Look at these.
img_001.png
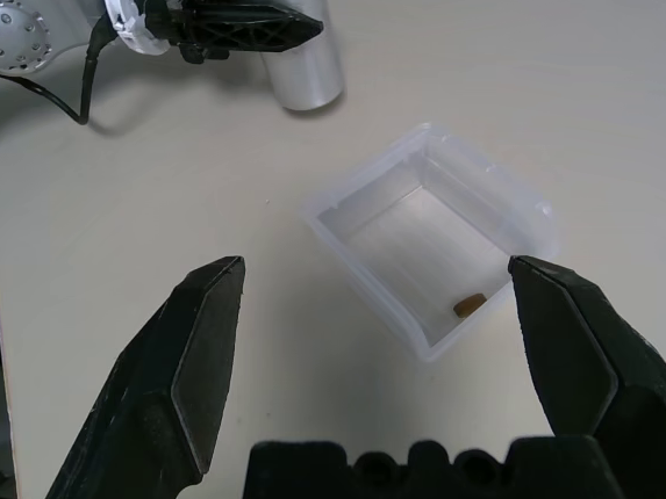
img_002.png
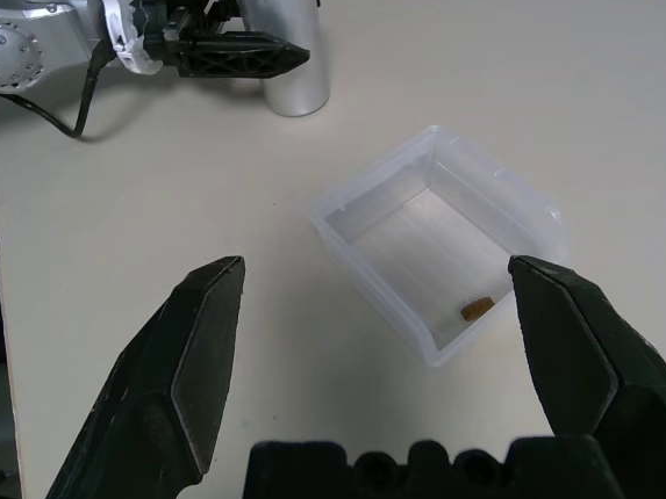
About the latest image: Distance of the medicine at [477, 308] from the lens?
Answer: Around 24.9 centimetres
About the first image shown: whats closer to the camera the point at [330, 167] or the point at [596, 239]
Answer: The point at [596, 239]
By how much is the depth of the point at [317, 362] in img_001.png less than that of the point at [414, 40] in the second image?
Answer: 16.2 centimetres
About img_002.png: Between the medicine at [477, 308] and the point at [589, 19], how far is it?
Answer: Around 31.7 centimetres
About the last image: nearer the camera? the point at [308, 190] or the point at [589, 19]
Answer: The point at [308, 190]
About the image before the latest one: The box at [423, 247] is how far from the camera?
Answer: Around 27.8 centimetres
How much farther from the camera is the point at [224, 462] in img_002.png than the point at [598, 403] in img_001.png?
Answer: 13.6 centimetres
